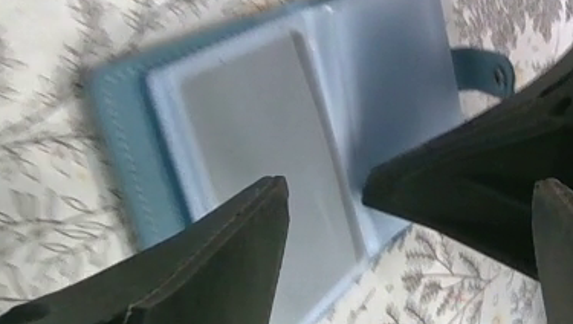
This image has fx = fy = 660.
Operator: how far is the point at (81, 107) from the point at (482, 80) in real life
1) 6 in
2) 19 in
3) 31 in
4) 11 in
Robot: 1) 6 in
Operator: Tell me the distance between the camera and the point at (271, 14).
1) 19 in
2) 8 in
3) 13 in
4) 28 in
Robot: 2) 8 in
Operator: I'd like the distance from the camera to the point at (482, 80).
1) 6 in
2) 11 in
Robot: 2) 11 in
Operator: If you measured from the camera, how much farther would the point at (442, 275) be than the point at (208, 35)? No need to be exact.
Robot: 4 in
